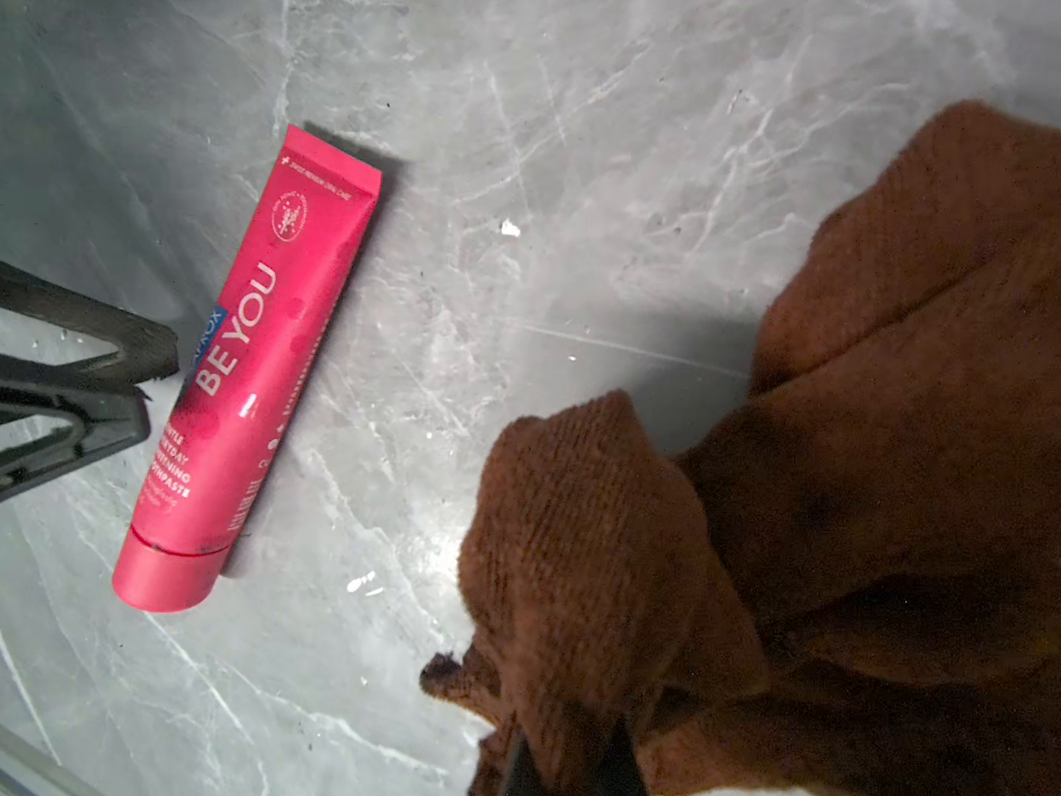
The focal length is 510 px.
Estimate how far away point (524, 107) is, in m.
0.139
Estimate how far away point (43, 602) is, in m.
0.234
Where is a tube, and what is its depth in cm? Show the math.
Position in the image: (271, 351)
Opposite edges: (150, 612), (340, 150)
Apparent size = sqrt((340 - 150)^2 + (612 - 150)^2) = 500 px
True size ≈ 15.2 cm
Depth = focal length * true size / apparent size = 510 * 15.2 / 500 = 15.5 cm
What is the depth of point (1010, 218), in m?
0.099
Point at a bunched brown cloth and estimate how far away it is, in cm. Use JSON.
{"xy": [911, 443], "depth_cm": 10.2}
